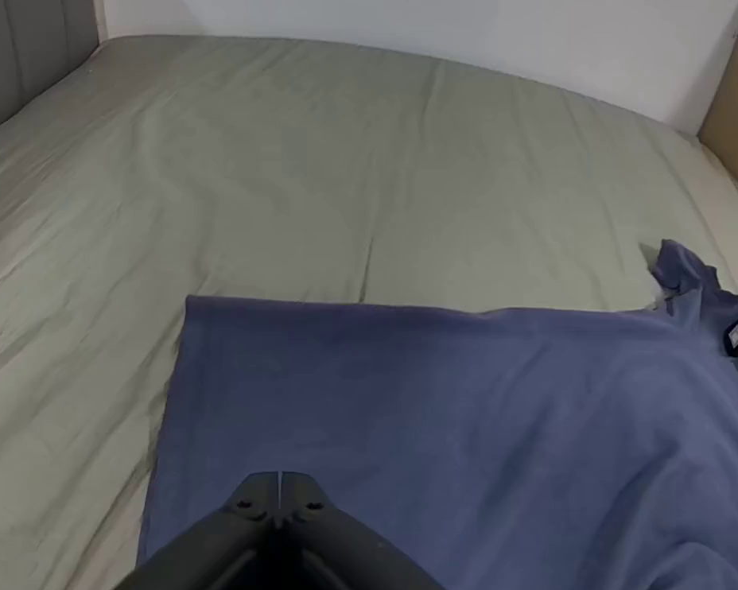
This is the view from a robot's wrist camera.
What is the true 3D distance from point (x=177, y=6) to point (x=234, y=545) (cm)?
102.5

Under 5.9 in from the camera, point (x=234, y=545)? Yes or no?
yes

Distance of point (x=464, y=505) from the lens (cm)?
26.2

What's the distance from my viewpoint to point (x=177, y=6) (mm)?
768

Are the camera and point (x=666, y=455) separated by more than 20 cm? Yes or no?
yes

